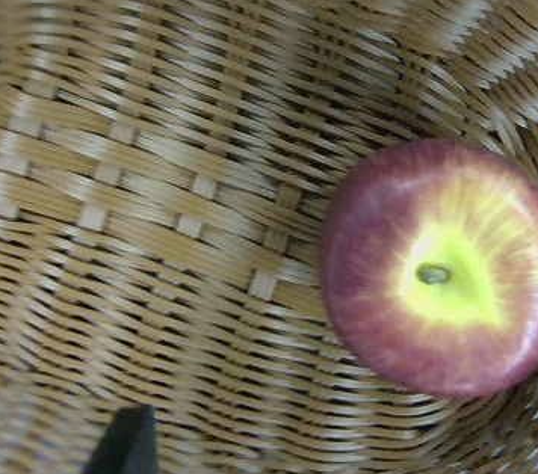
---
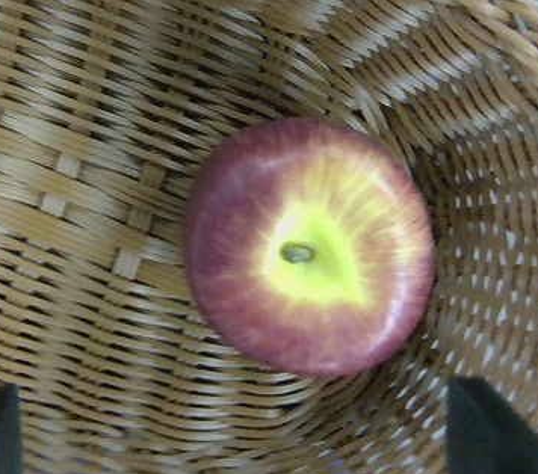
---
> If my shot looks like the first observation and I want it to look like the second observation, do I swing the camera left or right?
Right
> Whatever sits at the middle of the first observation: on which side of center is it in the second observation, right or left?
Left
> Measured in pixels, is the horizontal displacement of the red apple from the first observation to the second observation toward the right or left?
Left
